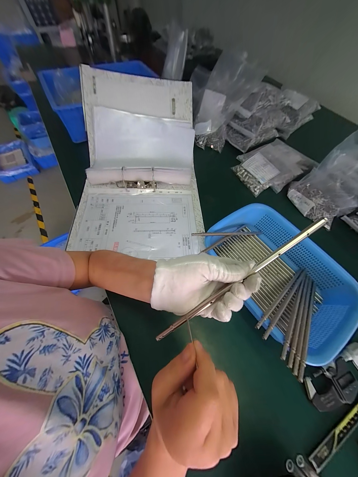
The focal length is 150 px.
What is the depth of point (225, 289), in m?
0.168
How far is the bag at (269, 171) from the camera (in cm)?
51.2
